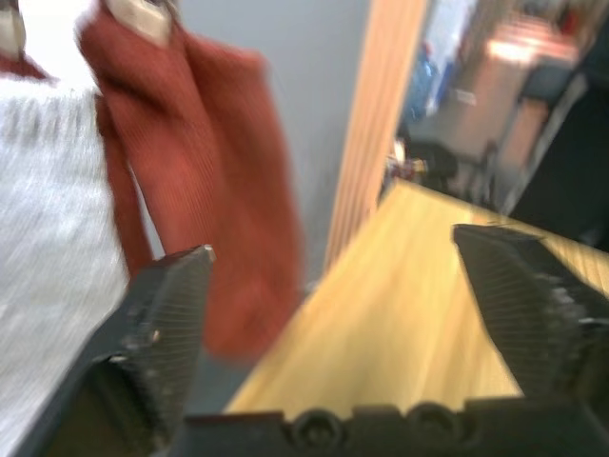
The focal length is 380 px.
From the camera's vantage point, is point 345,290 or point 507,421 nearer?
point 507,421

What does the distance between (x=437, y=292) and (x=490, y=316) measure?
23.5 cm

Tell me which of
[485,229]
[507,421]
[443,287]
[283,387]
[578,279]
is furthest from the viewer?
[443,287]

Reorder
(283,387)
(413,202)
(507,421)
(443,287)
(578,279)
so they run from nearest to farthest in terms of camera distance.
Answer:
(507,421) → (578,279) → (283,387) → (443,287) → (413,202)

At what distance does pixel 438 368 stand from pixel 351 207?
0.679 feet

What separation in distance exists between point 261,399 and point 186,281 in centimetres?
14.8

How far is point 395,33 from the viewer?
327 mm

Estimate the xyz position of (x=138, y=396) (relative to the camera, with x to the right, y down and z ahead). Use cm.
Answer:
(-2.9, 3.0, 6.5)

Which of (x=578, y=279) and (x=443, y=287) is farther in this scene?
(x=443, y=287)

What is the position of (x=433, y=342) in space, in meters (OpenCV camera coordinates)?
(0.091, 0.083, 0.268)

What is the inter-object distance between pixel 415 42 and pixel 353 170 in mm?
132

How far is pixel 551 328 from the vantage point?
6.7 cm

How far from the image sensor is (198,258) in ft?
0.328

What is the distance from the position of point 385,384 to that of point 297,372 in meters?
0.056

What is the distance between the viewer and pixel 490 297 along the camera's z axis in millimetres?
89

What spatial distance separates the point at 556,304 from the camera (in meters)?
0.067

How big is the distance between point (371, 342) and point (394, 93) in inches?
8.95

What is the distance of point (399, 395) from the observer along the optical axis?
229mm

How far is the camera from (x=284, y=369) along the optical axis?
226mm

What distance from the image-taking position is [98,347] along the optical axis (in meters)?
0.062

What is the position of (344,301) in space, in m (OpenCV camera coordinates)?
(0.029, 0.056, 0.282)

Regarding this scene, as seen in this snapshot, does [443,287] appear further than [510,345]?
Yes

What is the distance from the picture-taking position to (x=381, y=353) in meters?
0.251
